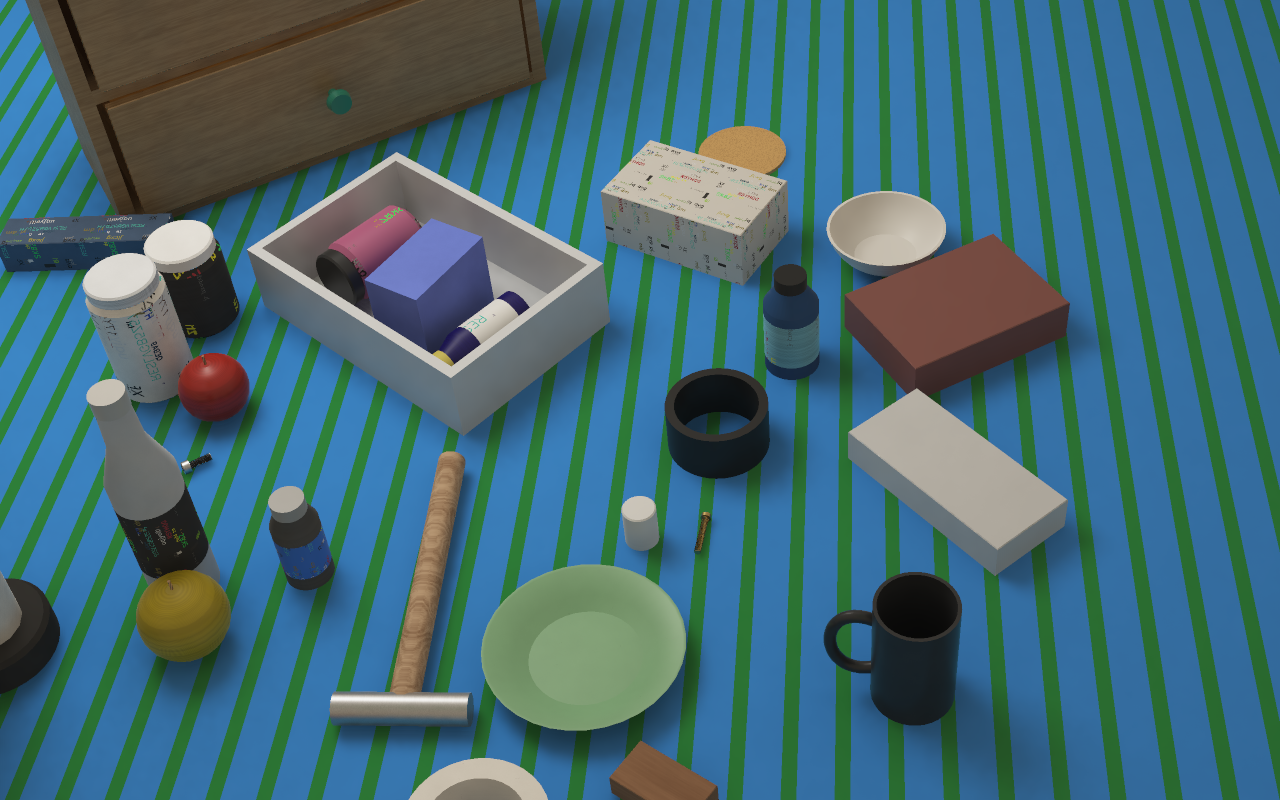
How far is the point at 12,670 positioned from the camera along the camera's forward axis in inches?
54.18

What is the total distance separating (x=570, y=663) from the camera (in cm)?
136.1

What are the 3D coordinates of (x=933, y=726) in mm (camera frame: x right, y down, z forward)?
(227, 252, 1296)

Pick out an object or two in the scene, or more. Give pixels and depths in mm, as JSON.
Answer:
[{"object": "box", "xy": [955, 316], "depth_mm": 1561}, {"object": "coaster", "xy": [746, 148], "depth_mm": 1838}]

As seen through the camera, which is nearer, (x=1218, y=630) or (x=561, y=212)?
(x=1218, y=630)

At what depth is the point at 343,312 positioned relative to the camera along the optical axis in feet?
5.221

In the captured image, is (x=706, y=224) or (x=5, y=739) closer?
(x=5, y=739)

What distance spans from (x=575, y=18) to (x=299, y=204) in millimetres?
449

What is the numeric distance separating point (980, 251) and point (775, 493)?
1.118 feet

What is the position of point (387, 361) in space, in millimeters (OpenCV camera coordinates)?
(-239, -36, 1585)

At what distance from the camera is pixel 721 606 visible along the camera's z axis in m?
1.396

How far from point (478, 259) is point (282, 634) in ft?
1.415

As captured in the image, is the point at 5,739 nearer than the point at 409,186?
Yes

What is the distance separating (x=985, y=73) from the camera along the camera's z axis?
6.267ft

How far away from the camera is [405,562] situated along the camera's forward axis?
1.458 meters

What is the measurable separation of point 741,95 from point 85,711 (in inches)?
39.08

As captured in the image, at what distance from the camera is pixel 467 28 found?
1863 millimetres

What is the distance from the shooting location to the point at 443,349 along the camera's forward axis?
1.592 meters
